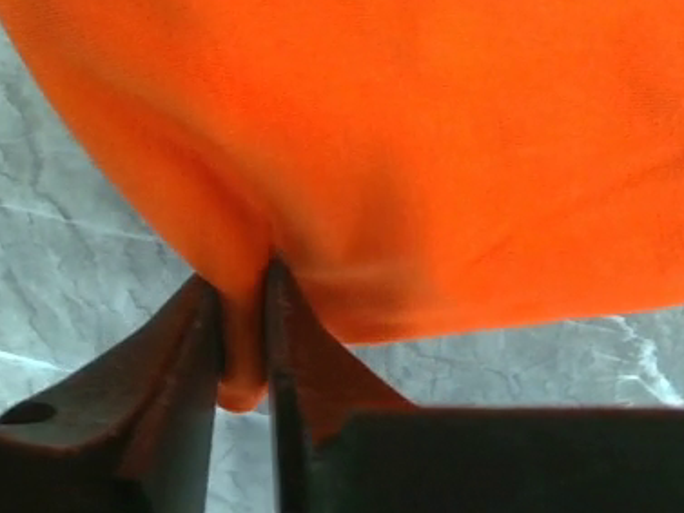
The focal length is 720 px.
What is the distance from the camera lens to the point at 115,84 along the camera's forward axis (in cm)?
11.9

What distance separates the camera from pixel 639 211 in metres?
0.14

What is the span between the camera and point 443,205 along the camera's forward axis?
0.14 metres

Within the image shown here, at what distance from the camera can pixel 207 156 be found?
12.8cm

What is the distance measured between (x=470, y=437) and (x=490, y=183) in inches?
4.11

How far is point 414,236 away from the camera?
0.14m

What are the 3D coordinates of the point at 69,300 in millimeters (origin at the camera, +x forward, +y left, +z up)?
(152, 59, -10)

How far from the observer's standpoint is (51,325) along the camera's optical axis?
0.15 meters

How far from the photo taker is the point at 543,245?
140 millimetres

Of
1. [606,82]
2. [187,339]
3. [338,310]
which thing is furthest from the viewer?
[338,310]

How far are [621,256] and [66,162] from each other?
0.11 metres

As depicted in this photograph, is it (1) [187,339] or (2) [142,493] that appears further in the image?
(1) [187,339]

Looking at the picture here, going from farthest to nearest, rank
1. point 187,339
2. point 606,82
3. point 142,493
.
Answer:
1. point 606,82
2. point 187,339
3. point 142,493

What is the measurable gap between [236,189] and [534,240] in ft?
0.19

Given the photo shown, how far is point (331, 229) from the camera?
5.33 inches

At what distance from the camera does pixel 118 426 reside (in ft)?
0.23

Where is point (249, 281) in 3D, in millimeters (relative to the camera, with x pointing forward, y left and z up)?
(141, 18, -5)

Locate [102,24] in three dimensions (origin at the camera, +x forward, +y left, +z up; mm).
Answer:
(113, 40, 39)

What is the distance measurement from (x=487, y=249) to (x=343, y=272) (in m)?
0.03

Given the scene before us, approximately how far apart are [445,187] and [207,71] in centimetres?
4.8

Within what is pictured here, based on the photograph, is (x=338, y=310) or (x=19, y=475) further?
(x=338, y=310)

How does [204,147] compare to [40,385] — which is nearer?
[204,147]

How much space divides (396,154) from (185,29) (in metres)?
0.04
